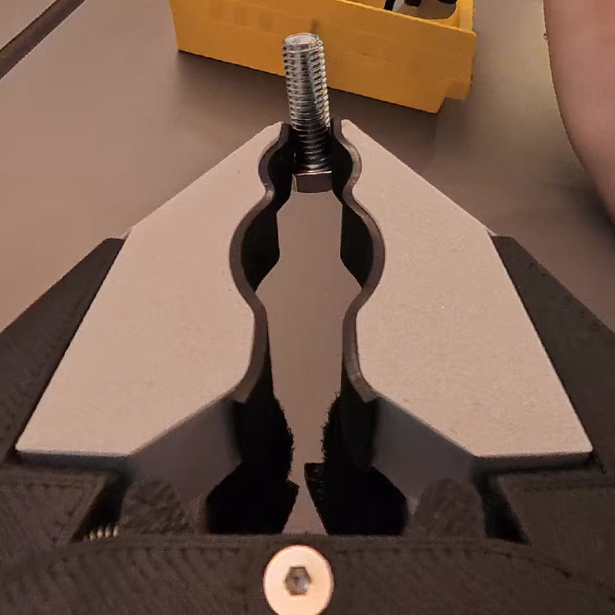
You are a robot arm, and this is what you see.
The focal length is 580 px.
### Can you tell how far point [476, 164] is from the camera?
511 millimetres

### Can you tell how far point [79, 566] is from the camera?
58 millimetres

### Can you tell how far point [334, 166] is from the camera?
124 millimetres

